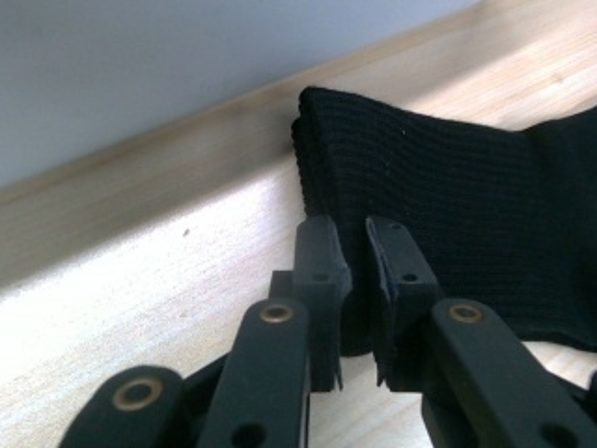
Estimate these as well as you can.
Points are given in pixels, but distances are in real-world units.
How far apart, point to point, are the spot at pixel x=366, y=139 and the spot at pixel x=181, y=92? Tell me briefly.
My estimate is 0.055 m.
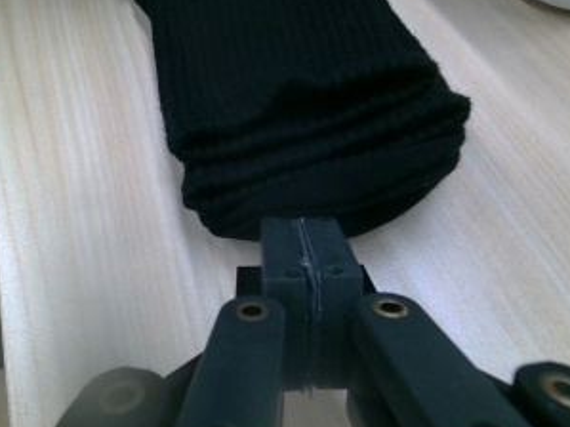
How far apart, point to point, are the spot at pixel x=321, y=229 and the spot at pixel x=302, y=338? Tell me briefly.
My estimate is 0.023 m.
